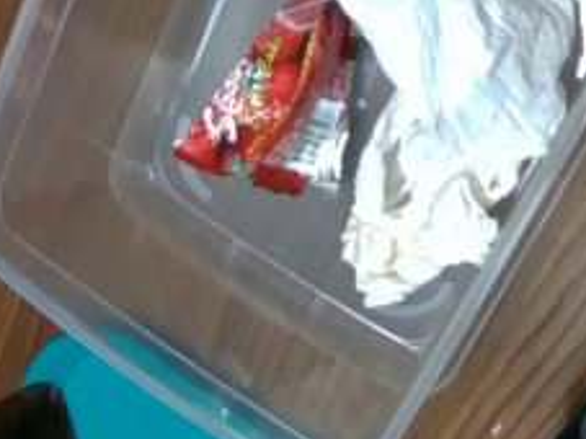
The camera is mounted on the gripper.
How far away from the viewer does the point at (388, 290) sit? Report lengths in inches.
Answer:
About 13.9 inches from the camera.
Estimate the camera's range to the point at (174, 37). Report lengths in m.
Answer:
0.388 meters or so.
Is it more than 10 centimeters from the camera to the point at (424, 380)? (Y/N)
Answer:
Y.
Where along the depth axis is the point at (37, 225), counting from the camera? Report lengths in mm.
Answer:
I'd say 351 millimeters.
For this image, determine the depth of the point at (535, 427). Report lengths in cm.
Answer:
Somewhere near 36.2 centimeters.
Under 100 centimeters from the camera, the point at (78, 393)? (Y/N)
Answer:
Y.
